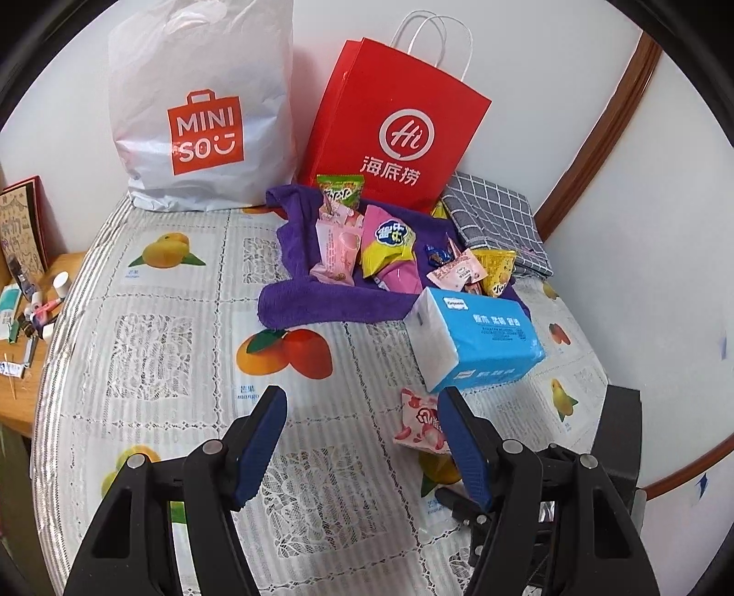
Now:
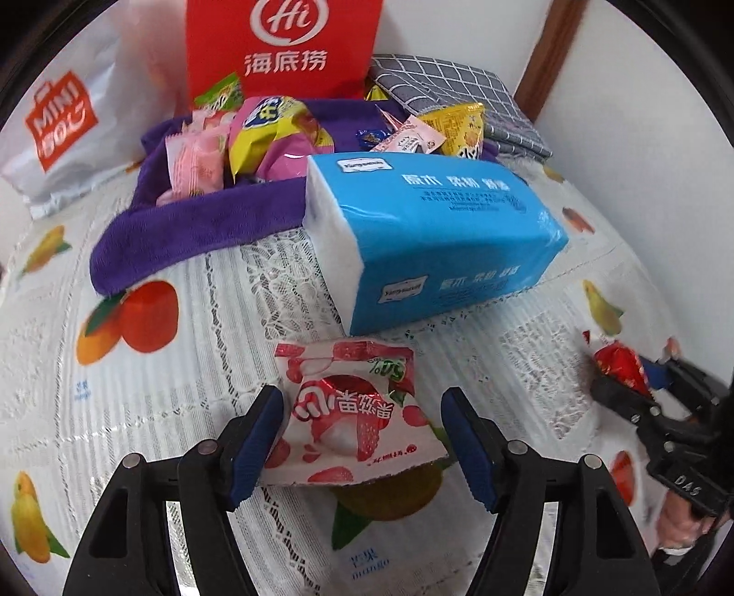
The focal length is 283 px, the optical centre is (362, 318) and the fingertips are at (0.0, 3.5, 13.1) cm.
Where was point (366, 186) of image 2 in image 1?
[458, 319]
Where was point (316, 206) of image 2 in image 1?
[426, 319]
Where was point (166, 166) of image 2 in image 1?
[308, 239]
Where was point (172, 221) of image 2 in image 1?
[335, 297]
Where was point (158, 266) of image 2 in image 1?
[311, 320]
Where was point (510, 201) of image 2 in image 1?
[519, 334]
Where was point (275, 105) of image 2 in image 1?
[401, 232]
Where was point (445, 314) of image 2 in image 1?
[472, 388]
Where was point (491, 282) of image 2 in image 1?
[499, 375]
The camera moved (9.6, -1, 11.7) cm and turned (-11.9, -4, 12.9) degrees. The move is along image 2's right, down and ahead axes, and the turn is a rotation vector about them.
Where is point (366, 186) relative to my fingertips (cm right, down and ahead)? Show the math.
Same point in image 1: (458, 319)
Lens distortion: small
Corrected for the turn = (458, 319) rotated by (11.9, 4, -12.9) degrees = (475, 234)
Shift in x = 475 − 366 = 109 px
Pixels from centre = 475 − 362 = 113 px
Depth = (focal length × move right − pixels from centre × move ahead) ÷ shift = (283 × 9.6 − 113 × 11.7) ÷ 109 = (2716.8 − 1322.1) ÷ 109 = 1394.7 ÷ 109 = 12.8 cm
Right of the camera ≈ 0.2 cm
Down from the camera ≈ -6.5 cm
From the fingertips = (right, down, depth) − fingertips = (0.2, -6.5, 12.8) − (0.0, 3.5, 13.1) = (0.2, -10.0, -0.3) cm
Is that point where the fingertips would close? no
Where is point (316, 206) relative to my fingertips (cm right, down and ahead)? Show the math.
Same point in image 1: (426, 319)
Lens distortion: small
Corrected for the turn = (426, 319) rotated by (11.9, 4, -12.9) degrees = (441, 242)
Shift in x = 441 − 316 = 125 px
Pixels from centre = 441 − 362 = 79 px
Depth = (focal length × move right − pixels from centre × move ahead) ÷ shift = (283 × 9.6 − 79 × 11.7) ÷ 125 = (2716.8 − 924.3) ÷ 125 = 1792.5 ÷ 125 = 14.3 cm
Right of the camera ≈ -2.5 cm
Down from the camera ≈ -6.1 cm
From the fingertips = (right, down, depth) − fingertips = (-2.5, -6.1, 14.3) − (0.0, 3.5, 13.1) = (-2.5, -9.6, 1.2) cm
Is that point where the fingertips would close? no
